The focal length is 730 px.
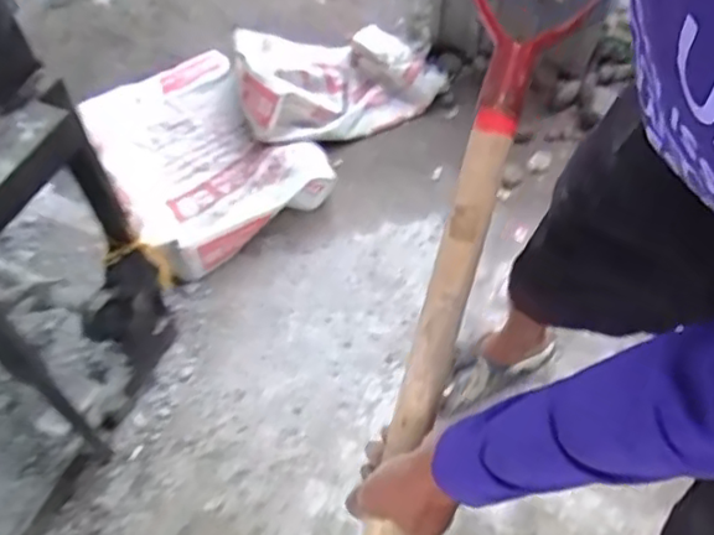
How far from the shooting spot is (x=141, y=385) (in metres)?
1.38

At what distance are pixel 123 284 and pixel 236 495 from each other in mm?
417

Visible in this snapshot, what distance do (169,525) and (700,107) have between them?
1.20m

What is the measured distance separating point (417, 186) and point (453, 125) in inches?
7.59

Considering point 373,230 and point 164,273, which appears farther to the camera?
point 373,230

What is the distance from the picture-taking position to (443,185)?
166.1cm

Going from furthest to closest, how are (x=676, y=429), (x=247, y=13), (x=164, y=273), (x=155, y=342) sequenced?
(x=247, y=13), (x=155, y=342), (x=164, y=273), (x=676, y=429)

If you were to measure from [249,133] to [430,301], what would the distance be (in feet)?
4.18

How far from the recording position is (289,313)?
1.49 meters

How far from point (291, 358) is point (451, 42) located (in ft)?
3.00

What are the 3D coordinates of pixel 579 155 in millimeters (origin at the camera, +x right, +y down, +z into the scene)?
(220, -111, 721)

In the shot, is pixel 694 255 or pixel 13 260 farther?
pixel 13 260

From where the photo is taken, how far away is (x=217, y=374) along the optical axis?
1.42 metres

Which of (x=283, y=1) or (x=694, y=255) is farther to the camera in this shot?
(x=283, y=1)

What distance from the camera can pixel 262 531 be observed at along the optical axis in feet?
4.03

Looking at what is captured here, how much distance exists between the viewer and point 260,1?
2.18 metres

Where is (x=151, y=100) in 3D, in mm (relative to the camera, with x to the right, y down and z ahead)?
(-515, -418, 1829)

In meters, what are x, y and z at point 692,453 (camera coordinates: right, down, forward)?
(0.174, 0.097, 0.378)

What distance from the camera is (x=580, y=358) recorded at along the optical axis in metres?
1.36

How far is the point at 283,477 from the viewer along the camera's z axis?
4.200 ft

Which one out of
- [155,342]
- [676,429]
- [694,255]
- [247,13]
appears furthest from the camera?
[247,13]

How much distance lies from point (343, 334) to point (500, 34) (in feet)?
2.96

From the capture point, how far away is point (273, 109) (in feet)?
5.35
